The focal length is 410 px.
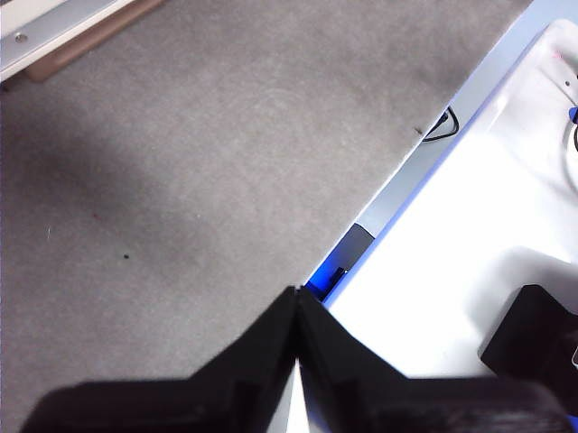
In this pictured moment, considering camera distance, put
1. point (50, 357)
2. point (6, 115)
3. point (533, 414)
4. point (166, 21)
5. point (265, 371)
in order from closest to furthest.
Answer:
1. point (533, 414)
2. point (265, 371)
3. point (50, 357)
4. point (6, 115)
5. point (166, 21)

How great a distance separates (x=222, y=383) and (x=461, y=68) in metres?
0.423

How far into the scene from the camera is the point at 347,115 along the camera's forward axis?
0.360 m

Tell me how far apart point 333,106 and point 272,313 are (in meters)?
0.281

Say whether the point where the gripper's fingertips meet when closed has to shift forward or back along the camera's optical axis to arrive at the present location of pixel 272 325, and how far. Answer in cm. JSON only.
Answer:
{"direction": "back", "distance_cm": 2.2}

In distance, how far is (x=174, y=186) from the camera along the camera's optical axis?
30.8 centimetres

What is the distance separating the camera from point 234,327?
29.9 centimetres

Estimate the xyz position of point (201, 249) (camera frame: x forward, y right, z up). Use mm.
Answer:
(304, -70, -24)

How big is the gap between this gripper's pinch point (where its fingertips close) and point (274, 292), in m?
0.192

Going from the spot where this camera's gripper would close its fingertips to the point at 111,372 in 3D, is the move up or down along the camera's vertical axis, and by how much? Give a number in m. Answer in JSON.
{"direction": "down", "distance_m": 0.073}

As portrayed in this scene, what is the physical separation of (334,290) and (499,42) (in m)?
0.314

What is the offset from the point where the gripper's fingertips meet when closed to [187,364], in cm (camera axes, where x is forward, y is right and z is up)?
(16.3, -7.6, -7.3)

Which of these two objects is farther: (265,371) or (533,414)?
(265,371)

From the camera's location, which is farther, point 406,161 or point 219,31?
point 406,161

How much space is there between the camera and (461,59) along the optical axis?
0.406 m

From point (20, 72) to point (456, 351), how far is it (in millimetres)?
396

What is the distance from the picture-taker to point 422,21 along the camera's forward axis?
0.403 metres

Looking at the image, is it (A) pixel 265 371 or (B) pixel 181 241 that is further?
(B) pixel 181 241

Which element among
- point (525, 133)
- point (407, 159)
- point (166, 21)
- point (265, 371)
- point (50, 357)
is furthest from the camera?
point (525, 133)

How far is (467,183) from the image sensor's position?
375mm

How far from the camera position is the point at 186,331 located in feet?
0.951

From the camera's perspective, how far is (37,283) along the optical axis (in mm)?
271

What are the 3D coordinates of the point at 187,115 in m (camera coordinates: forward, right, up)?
(0.322, -0.085, 0.080)

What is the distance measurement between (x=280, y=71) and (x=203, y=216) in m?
0.143

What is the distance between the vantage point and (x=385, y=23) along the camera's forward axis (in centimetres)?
39.0

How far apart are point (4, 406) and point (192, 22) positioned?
0.307 meters

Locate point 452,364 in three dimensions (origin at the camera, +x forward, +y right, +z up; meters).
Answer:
(0.334, 0.127, -0.120)
